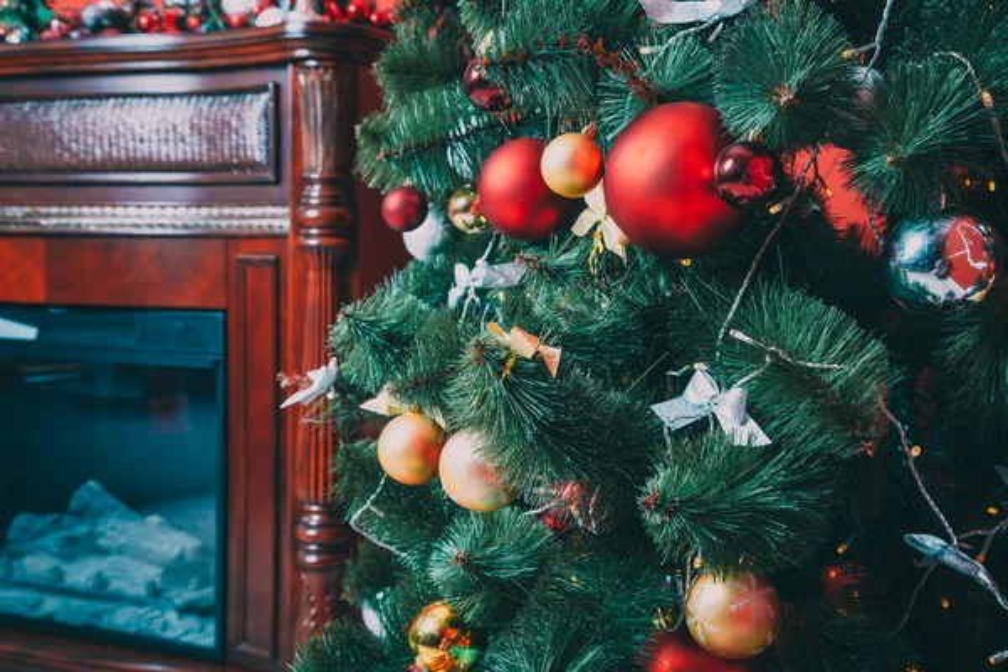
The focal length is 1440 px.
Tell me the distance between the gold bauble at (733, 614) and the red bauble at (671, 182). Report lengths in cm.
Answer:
Roughly 28.9 cm in a straight line.
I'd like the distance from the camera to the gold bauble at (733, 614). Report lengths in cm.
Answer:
Depth: 95.8 cm.
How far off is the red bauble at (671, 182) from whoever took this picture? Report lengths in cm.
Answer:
That's 93.8 cm.
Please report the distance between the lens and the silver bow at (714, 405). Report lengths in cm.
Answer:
96.0 cm.
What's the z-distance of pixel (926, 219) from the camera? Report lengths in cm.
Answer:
Pixel (926, 219) sits about 92.9 cm away.
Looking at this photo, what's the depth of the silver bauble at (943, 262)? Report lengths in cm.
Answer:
Roughly 91.5 cm.
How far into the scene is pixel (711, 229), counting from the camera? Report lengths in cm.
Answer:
Somewhere near 95.2 cm.
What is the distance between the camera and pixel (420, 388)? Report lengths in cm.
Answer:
About 105.2 cm.
